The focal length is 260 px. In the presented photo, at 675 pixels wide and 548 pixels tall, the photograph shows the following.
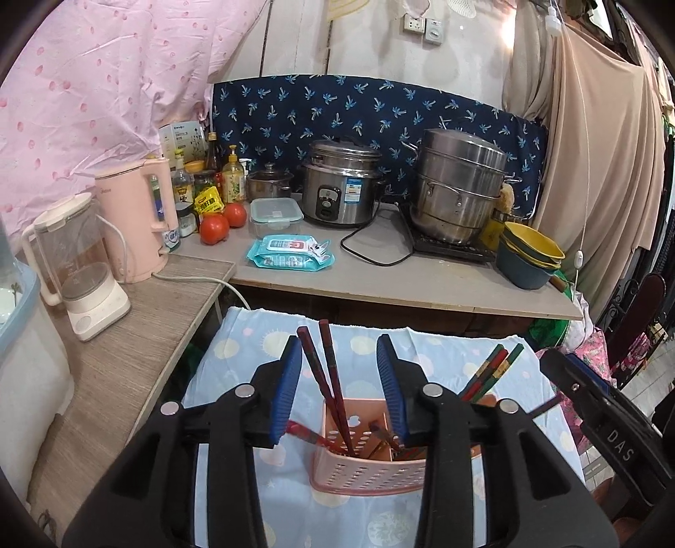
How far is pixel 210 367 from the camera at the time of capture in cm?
35.8

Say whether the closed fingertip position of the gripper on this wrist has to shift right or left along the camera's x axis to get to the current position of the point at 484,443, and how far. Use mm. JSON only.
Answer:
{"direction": "right", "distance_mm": 46}

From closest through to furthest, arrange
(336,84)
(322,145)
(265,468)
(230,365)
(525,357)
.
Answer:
1. (265,468)
2. (230,365)
3. (525,357)
4. (322,145)
5. (336,84)

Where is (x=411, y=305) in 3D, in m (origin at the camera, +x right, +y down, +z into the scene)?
(0.163, 0.072, 0.555)

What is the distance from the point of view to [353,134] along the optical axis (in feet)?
2.912

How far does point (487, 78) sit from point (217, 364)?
1.391 metres

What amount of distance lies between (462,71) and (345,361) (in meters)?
1.201

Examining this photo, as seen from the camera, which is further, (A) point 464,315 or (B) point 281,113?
(B) point 281,113

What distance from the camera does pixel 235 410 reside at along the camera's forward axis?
0.217ft

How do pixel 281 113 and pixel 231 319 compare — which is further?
pixel 281 113

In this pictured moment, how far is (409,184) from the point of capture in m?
1.012

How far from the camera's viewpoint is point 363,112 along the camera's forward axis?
2.728 ft

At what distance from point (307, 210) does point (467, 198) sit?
18.74 inches

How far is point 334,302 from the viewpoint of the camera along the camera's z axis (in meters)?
0.585

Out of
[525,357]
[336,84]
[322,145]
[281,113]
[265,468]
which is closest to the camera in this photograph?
[265,468]

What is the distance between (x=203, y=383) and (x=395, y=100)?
102.2cm

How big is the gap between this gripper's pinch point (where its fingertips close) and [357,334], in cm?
35.1

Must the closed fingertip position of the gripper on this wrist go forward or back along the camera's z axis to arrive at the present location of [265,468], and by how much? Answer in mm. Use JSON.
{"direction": "forward", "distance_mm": 114}

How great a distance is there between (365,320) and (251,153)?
838mm

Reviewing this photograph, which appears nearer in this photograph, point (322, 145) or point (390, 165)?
point (322, 145)

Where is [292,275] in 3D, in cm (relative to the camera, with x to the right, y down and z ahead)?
(-10.2, 0.6, 57.3)

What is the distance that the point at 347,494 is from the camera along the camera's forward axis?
0.748 ft

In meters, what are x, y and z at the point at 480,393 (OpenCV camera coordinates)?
(0.134, 0.113, 0.198)

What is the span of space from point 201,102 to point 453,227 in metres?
1.028

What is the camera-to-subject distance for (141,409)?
0.231 m

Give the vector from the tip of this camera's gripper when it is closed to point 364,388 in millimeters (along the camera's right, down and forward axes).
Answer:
(41, 143, 244)

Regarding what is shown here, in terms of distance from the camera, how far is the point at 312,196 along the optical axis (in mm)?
753
